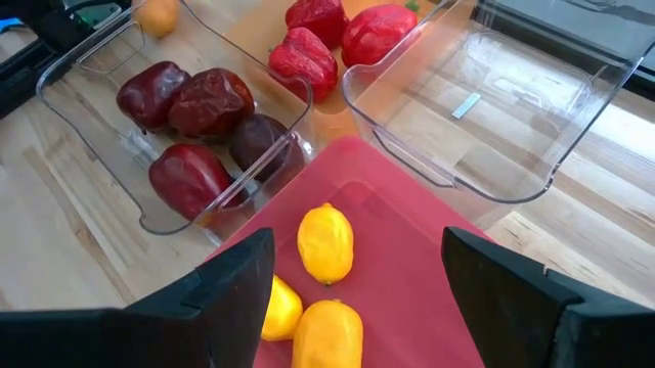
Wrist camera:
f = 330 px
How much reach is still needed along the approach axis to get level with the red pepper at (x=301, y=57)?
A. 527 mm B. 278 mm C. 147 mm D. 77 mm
B
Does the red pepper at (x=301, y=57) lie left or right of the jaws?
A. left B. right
A
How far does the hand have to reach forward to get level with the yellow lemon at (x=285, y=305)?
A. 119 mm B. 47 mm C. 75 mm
A
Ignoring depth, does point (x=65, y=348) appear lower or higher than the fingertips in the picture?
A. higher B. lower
B
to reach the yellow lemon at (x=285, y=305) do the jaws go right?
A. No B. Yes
A
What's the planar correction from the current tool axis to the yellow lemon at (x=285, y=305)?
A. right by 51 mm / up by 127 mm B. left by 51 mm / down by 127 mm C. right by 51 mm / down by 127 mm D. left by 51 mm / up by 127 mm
B
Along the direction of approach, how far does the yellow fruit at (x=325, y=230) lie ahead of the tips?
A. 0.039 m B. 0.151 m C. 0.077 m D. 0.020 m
B
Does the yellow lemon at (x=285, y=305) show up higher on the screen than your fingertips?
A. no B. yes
A
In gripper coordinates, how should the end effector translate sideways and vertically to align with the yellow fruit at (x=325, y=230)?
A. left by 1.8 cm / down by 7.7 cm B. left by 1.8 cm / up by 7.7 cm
A
